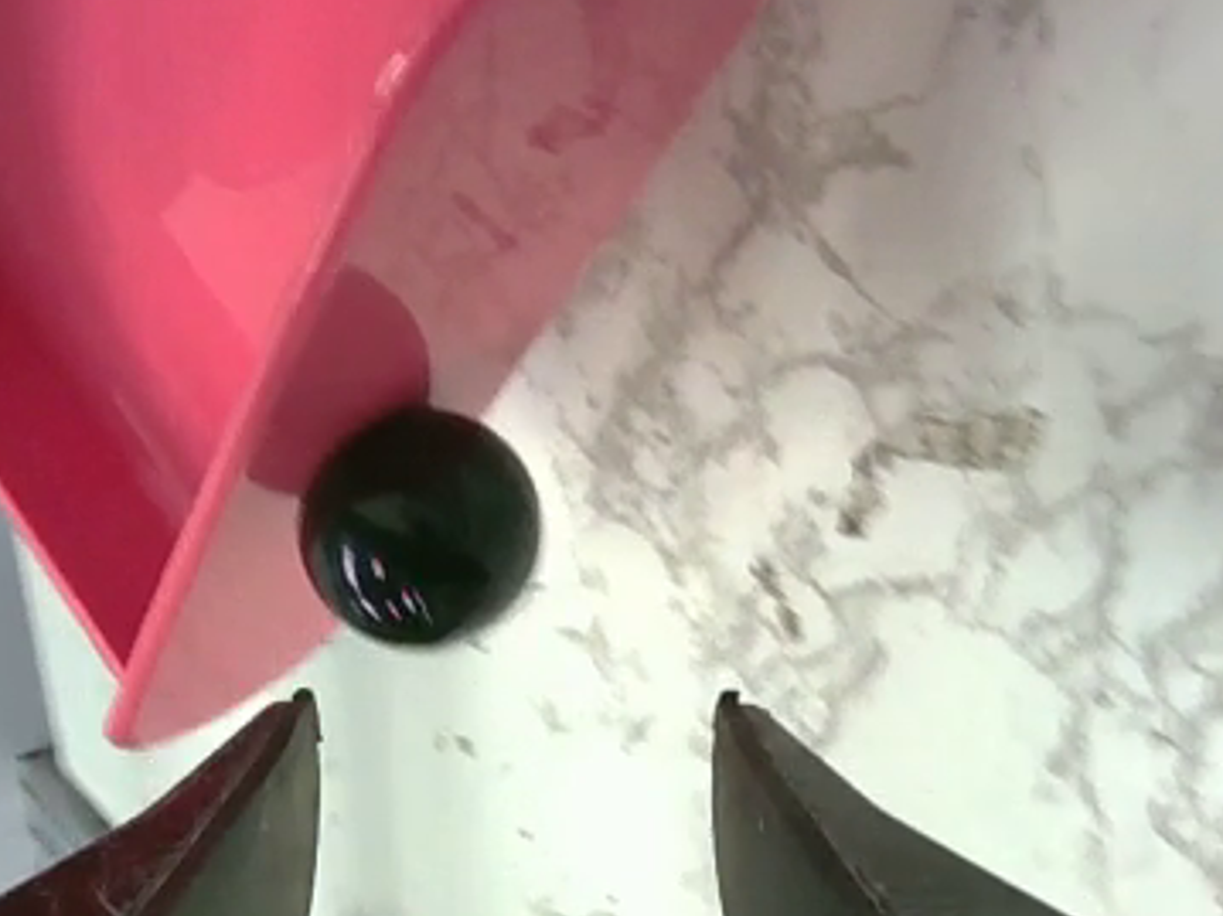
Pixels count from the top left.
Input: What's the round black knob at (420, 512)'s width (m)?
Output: 0.029 m.
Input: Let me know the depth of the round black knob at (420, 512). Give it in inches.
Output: 6.2 in.
